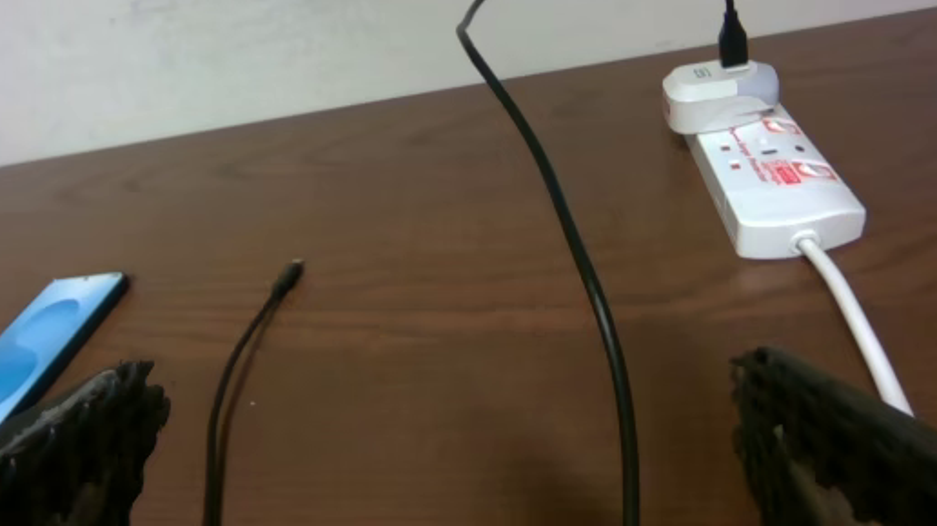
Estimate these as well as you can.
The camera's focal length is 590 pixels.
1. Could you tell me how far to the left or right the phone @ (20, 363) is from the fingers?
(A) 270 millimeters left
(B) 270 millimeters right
(A)
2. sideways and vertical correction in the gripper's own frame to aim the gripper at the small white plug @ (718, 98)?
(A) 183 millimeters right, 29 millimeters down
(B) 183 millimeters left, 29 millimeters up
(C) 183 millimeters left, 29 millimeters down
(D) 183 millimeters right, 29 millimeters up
(A)
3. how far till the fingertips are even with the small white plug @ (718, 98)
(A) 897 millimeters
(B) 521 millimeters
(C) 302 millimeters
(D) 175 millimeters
(C)
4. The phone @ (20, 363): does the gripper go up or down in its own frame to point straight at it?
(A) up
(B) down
(B)
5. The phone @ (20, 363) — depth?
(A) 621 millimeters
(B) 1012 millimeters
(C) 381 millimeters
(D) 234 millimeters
(C)
